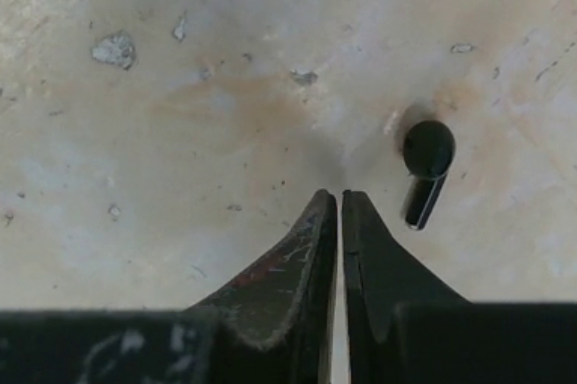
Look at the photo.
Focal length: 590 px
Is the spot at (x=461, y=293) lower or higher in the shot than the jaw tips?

Lower.

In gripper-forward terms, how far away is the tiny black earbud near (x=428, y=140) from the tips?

Approx. 1.4 cm.

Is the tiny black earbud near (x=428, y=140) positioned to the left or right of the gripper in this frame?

Right.

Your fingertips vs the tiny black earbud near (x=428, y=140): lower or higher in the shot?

Lower.

